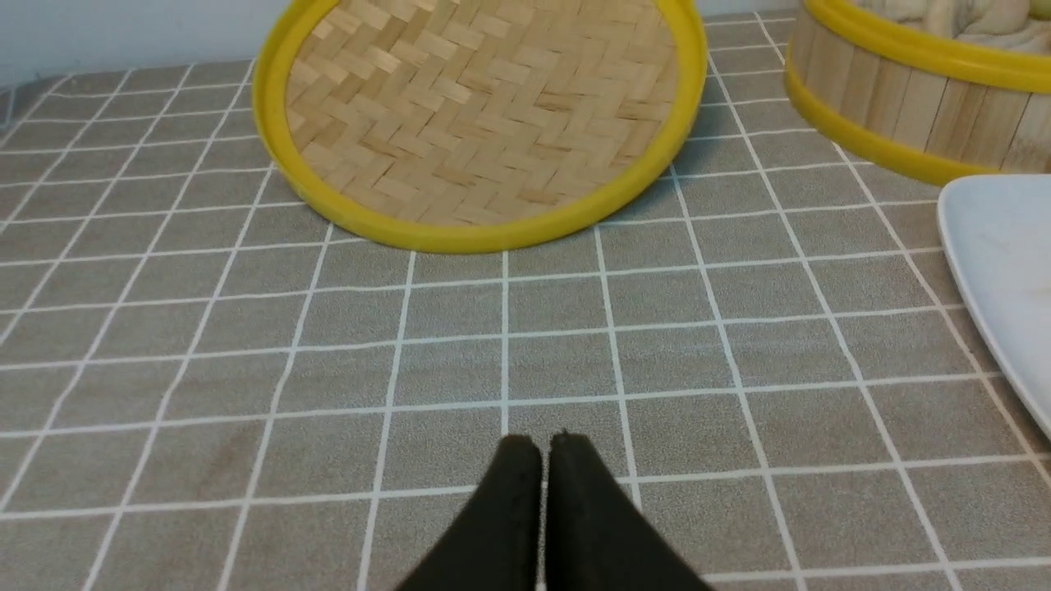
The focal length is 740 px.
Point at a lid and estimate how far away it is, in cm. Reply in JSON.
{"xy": [480, 123], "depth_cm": 44.0}
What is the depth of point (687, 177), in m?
0.41
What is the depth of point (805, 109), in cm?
44.6
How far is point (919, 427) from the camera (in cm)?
28.0
